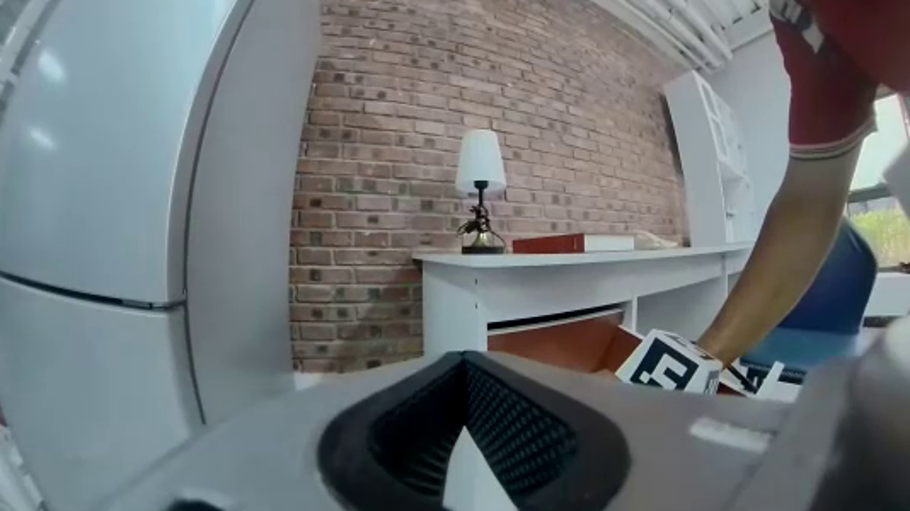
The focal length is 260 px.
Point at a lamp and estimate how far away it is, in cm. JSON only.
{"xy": [483, 174], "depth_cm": 72.7}
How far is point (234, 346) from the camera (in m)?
0.318
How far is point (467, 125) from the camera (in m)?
0.960
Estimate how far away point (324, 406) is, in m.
0.062
